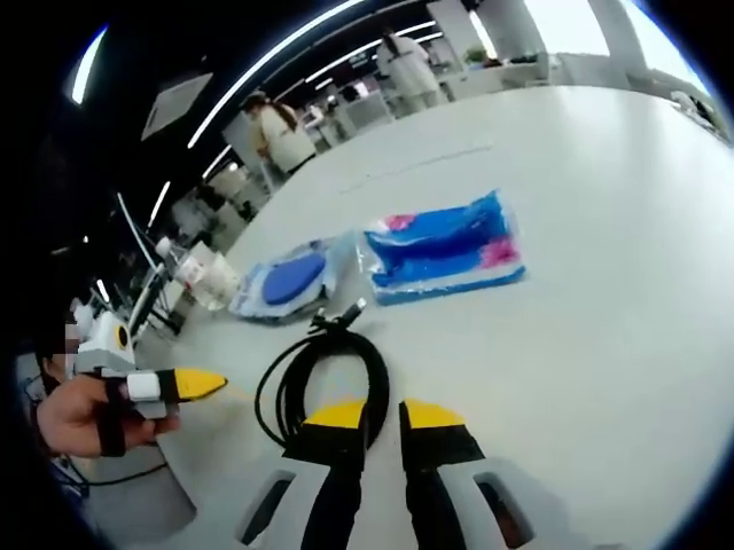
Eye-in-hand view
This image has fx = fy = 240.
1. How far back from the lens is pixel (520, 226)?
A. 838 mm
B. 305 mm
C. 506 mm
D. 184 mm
D. 184 mm
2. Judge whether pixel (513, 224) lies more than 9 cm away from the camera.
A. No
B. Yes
B. Yes
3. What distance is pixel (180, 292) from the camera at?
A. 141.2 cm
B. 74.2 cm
A. 141.2 cm
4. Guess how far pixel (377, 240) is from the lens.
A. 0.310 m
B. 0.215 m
B. 0.215 m
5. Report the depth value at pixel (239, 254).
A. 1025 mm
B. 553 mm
B. 553 mm
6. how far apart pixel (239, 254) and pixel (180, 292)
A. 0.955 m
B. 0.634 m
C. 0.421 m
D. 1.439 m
D. 1.439 m
